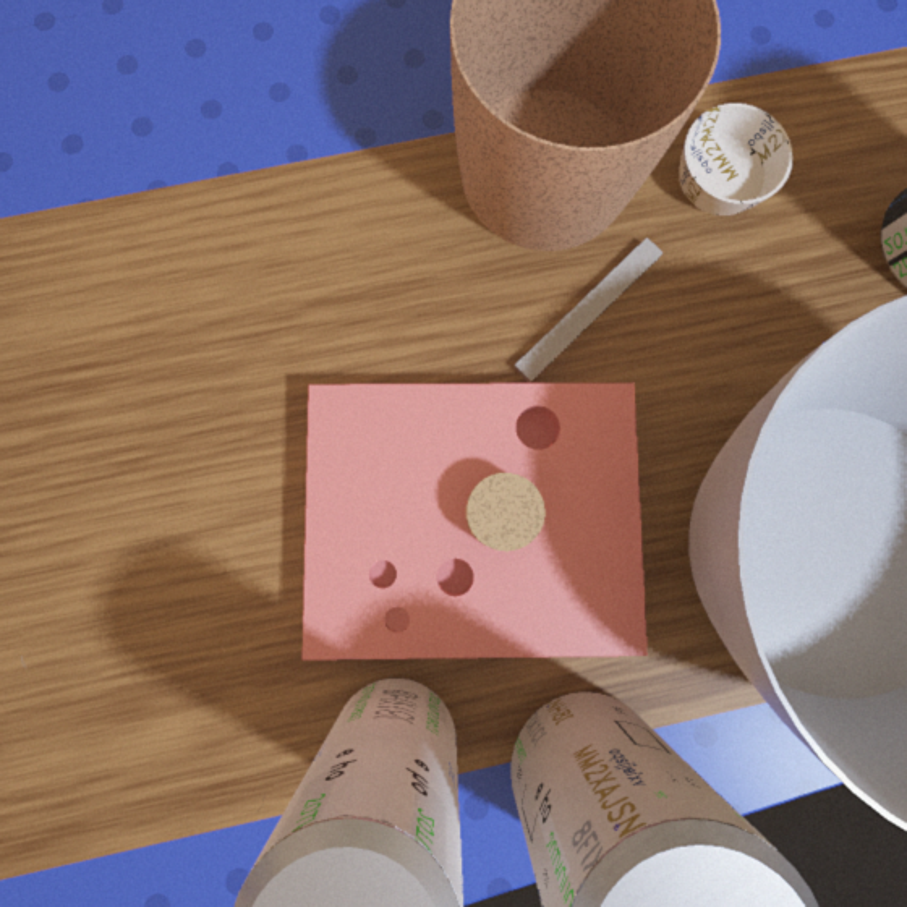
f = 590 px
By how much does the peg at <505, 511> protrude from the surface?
17 millimetres.

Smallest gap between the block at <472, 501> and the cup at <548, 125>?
69 millimetres.

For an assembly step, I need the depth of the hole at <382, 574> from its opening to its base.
8 millimetres.

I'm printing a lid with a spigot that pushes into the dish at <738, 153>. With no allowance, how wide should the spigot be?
48 millimetres.

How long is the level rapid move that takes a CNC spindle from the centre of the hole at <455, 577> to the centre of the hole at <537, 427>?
74 millimetres.

